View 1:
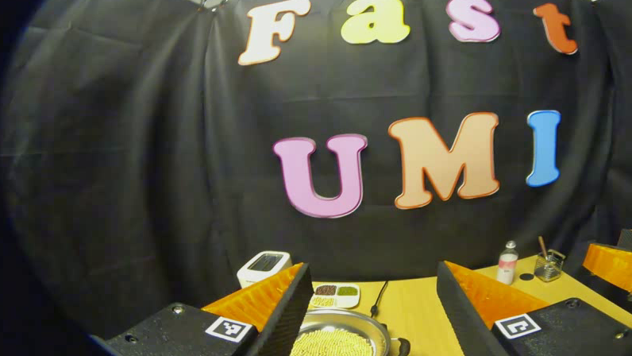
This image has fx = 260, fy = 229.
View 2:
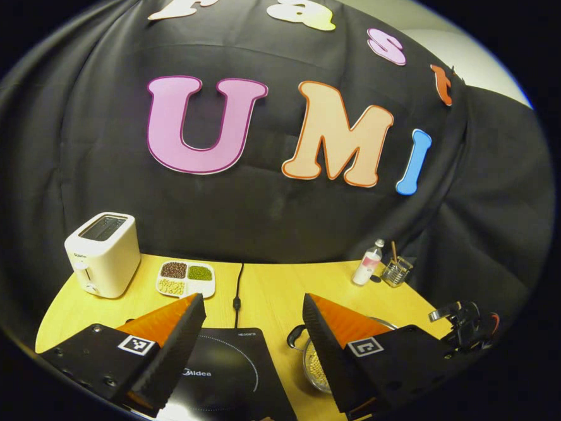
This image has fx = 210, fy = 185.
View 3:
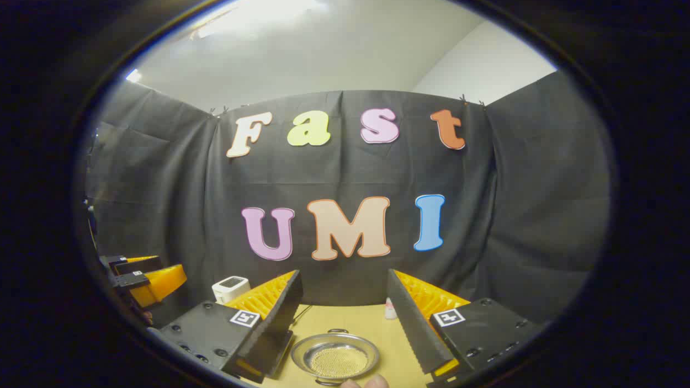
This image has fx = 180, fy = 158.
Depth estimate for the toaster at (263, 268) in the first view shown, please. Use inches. Close to 29.5 inches.
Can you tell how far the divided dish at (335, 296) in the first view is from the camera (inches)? Roughly 29.7 inches from the viewpoint.
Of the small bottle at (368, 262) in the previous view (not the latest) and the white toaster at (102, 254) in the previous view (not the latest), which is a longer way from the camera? The small bottle is the farther one.
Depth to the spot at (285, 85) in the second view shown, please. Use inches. About 16.9 inches from the camera.
